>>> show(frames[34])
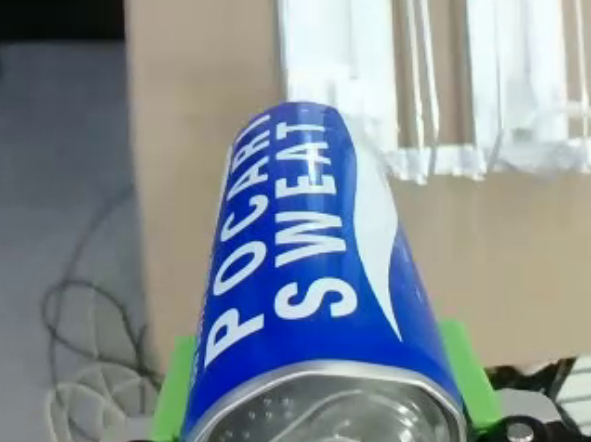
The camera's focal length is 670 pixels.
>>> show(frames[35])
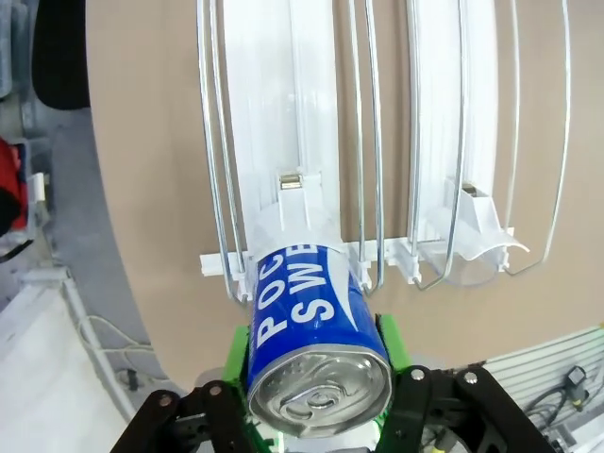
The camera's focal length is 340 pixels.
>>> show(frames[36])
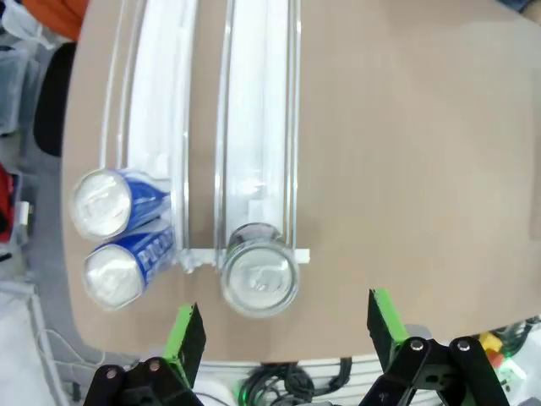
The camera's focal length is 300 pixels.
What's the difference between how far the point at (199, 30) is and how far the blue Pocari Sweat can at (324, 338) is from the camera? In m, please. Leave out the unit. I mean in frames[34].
0.301
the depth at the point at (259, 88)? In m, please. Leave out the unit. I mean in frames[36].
0.330
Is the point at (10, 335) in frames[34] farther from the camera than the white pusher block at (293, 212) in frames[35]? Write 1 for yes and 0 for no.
1
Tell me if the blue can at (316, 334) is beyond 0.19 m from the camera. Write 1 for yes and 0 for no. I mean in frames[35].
0
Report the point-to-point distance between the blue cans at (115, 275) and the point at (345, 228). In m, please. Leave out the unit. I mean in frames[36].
0.262
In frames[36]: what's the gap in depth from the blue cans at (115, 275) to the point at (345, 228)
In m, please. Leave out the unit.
0.161
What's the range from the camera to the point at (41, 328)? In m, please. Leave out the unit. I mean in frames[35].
1.068
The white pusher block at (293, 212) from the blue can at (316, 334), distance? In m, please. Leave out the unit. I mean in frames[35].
0.097
